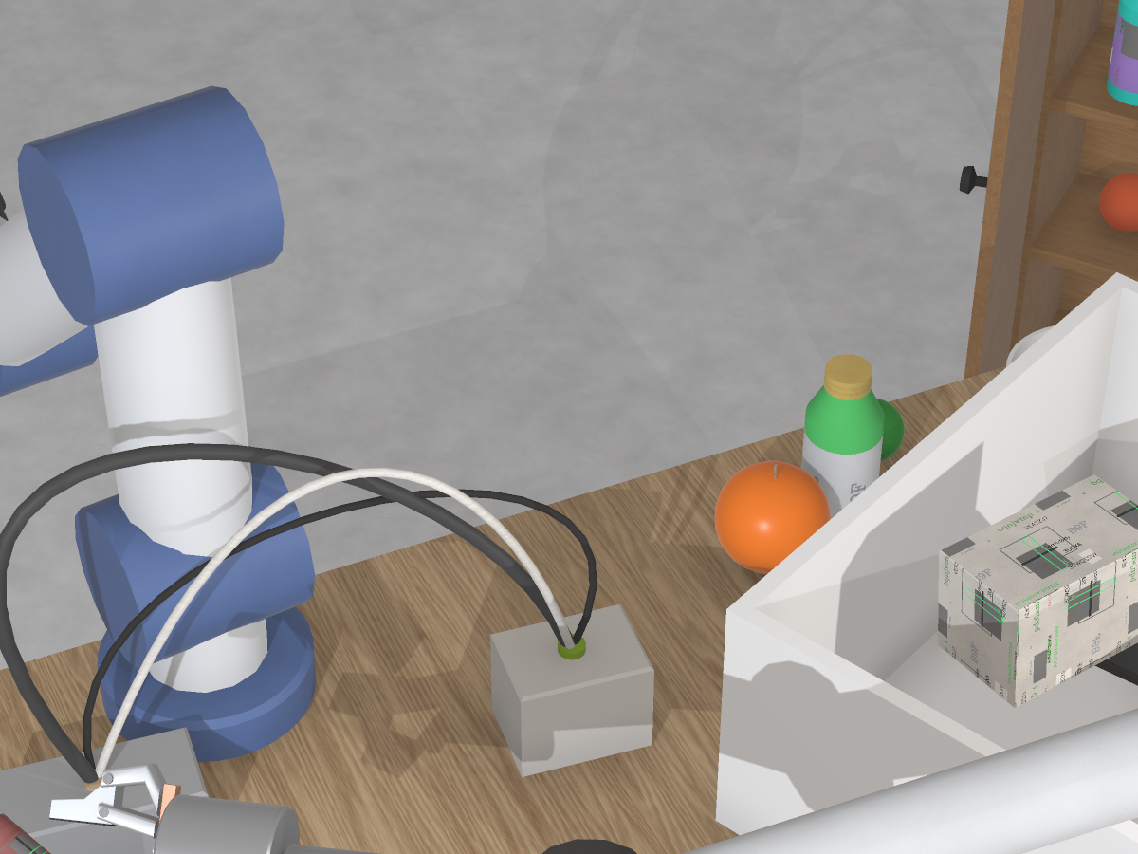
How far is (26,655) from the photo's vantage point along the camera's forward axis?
2.90m

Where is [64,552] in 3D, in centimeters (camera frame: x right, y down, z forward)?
(-55.5, 13.8, 302.5)

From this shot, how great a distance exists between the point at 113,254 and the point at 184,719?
0.34 m

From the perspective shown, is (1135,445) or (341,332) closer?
(1135,445)

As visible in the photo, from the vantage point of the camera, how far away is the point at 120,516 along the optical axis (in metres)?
1.57

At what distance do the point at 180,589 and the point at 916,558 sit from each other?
0.44m

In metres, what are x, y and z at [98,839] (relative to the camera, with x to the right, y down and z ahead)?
(-0.265, 0.231, 1.543)

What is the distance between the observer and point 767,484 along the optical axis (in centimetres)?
172.6

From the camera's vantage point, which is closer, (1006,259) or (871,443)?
(871,443)

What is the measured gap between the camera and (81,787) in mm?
1552

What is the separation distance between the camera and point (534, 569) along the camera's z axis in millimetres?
1530

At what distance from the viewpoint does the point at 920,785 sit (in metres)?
1.17

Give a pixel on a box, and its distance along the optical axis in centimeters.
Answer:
[1043,591], 150.1 centimeters

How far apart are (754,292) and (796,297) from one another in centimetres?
5.2

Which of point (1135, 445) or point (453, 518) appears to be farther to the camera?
point (1135, 445)

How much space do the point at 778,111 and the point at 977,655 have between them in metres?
2.22

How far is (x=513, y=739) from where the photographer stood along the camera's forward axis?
5.332 feet

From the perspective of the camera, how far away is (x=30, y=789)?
5.088ft
